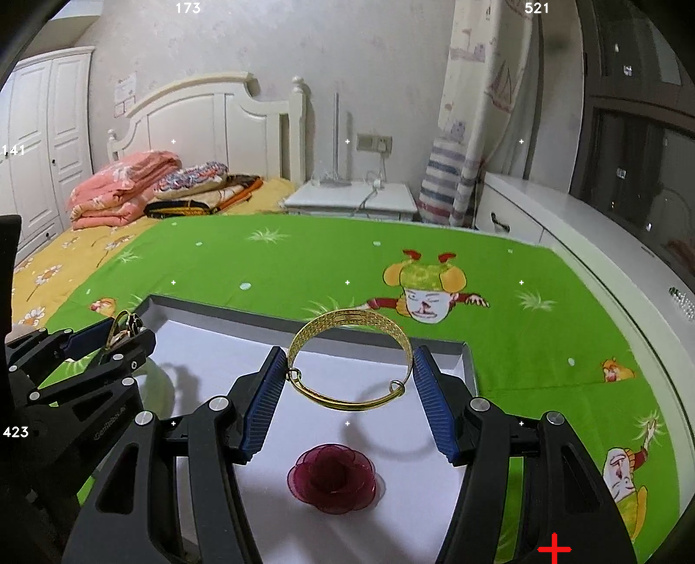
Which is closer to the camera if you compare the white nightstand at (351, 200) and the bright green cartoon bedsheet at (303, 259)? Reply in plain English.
The bright green cartoon bedsheet is closer to the camera.

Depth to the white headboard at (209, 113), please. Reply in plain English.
110.1 cm from the camera.

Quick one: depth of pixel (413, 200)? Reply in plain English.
I'd estimate 107.7 cm.

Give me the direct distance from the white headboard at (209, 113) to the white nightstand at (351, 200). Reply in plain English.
Estimated: 99.9 cm.

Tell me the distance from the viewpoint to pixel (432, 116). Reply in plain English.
It's roughly 108.1 cm from the lens.

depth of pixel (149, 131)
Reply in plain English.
It's roughly 113.7 cm from the lens.

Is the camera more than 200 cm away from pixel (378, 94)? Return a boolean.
false

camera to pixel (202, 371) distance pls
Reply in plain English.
Close to 18.4 cm.

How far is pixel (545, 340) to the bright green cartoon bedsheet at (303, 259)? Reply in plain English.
My estimate is 29.6 cm.

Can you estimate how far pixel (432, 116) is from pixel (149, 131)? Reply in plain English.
That's roughly 168.8 cm.

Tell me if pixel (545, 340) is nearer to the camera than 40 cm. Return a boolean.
true

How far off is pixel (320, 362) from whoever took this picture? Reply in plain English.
About 19.9 cm.

